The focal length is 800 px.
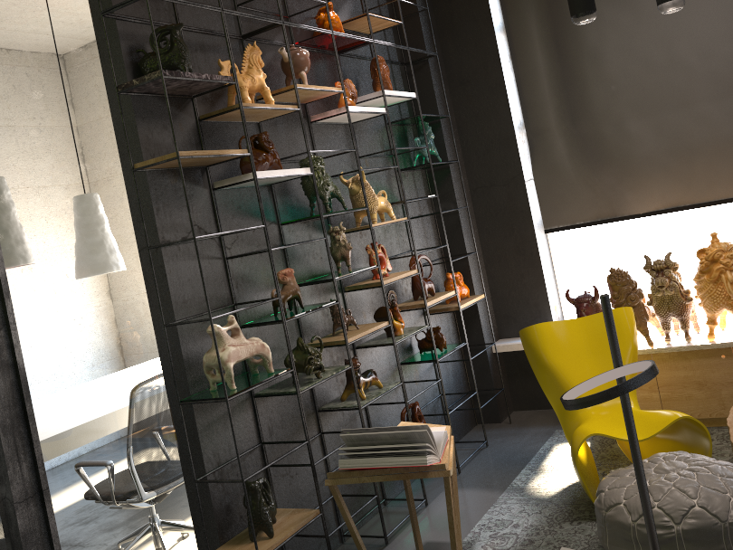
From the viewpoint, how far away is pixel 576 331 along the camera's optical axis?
4.63 metres

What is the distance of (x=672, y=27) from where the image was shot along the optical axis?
530 cm

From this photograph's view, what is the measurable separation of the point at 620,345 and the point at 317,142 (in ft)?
6.78

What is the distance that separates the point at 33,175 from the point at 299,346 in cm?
147

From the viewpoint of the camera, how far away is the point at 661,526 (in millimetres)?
3242

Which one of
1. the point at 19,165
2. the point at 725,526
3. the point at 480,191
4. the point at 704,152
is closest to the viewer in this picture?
the point at 19,165

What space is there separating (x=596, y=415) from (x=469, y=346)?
167cm

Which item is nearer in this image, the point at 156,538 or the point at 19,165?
the point at 19,165

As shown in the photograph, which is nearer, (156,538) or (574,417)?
(156,538)

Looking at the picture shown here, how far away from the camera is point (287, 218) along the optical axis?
429 cm

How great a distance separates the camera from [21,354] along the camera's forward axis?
282 cm

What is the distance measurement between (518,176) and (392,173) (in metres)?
1.07

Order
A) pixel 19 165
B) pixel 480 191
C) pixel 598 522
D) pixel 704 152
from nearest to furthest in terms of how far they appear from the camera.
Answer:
pixel 19 165 < pixel 598 522 < pixel 704 152 < pixel 480 191

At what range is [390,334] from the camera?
15.8 ft

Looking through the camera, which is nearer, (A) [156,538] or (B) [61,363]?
(B) [61,363]

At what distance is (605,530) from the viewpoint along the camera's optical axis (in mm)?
3467

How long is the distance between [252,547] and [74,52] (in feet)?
7.22

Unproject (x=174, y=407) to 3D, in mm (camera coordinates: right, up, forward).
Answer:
(-833, -572, 3473)

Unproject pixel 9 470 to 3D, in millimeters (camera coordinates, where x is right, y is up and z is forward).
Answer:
(-1227, -672, 2748)

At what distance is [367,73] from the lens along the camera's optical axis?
5.35 m

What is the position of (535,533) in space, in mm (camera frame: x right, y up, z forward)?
(815, -1247, 4002)

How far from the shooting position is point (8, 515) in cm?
276

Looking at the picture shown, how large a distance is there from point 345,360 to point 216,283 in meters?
0.91
